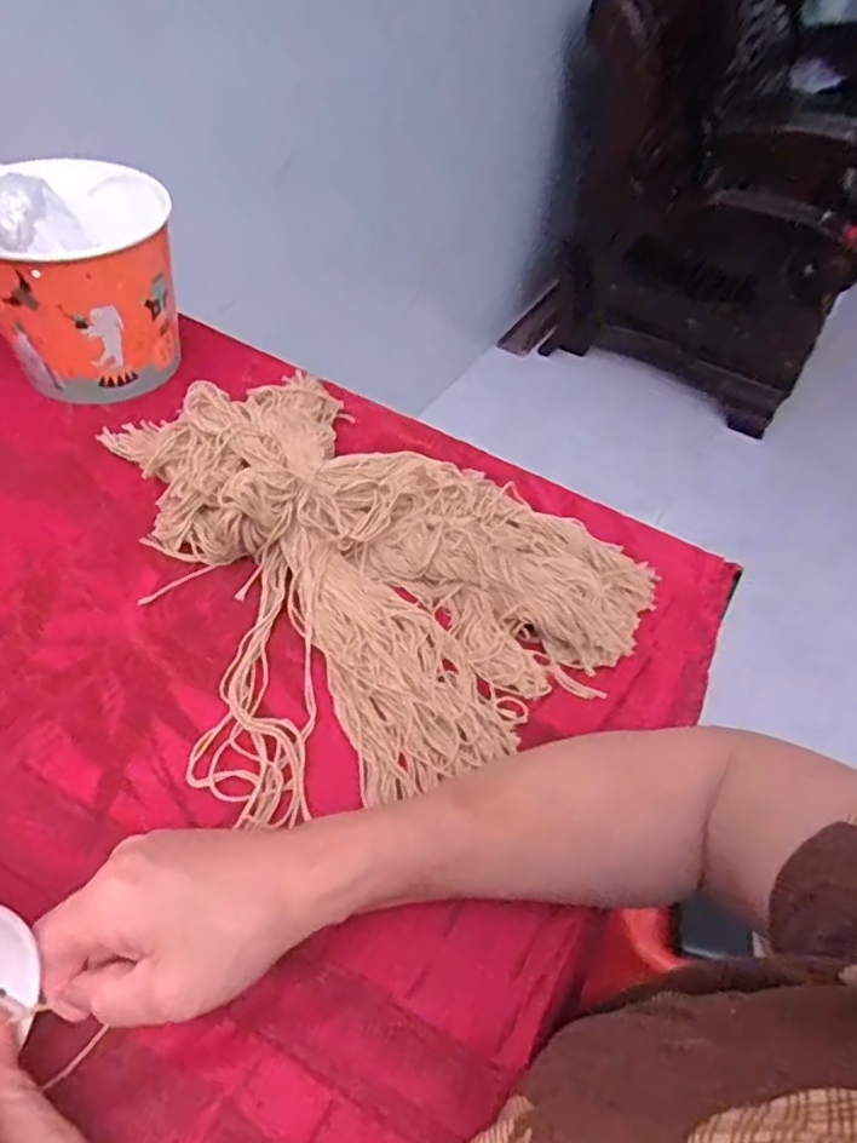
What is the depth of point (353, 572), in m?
0.450
